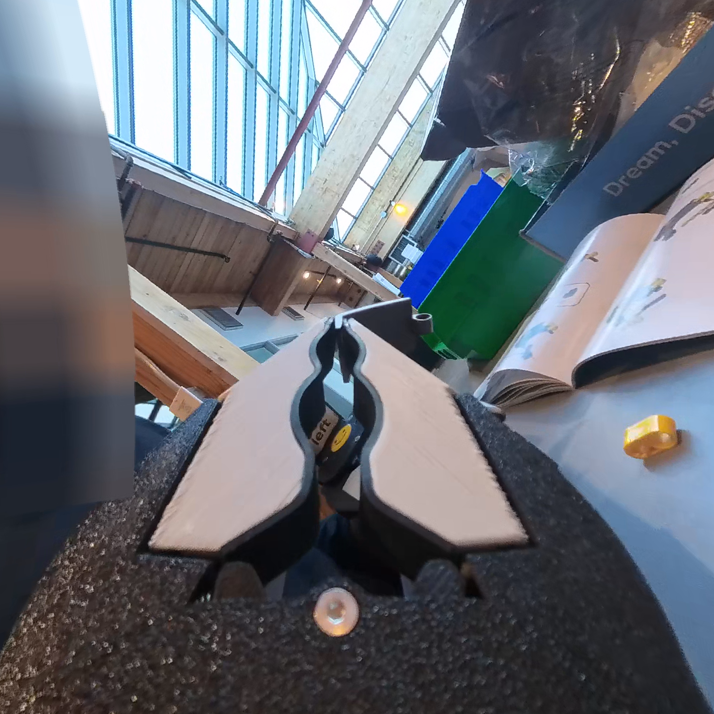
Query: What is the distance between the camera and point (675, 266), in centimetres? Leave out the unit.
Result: 17.0
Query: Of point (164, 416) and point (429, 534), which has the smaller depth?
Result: point (429, 534)
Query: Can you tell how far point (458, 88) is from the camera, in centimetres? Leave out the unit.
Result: 35.0
